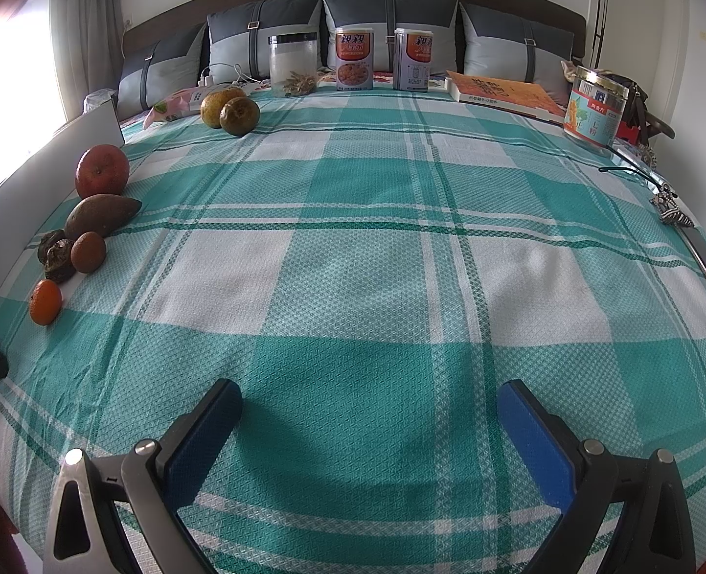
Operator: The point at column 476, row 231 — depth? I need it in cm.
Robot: ~17.0cm
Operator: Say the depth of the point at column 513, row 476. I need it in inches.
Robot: ~3.2in
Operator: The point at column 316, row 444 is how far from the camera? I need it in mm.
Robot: ~96mm
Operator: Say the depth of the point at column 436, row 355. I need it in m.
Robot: ~0.117m
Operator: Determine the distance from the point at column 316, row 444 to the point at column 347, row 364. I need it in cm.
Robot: ~3.4cm
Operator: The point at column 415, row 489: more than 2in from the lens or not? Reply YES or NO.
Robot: YES
